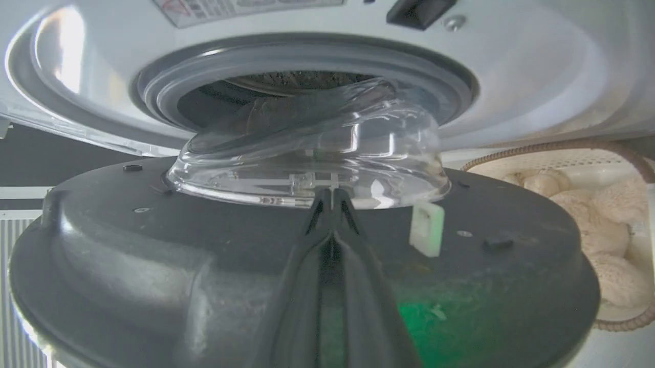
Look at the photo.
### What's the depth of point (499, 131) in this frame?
28.9 cm

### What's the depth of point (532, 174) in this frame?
44.4 cm

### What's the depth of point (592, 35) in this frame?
10.9 cm

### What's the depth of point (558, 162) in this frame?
39.2 cm

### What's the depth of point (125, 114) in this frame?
26.4 cm

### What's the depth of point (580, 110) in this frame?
20.4 cm

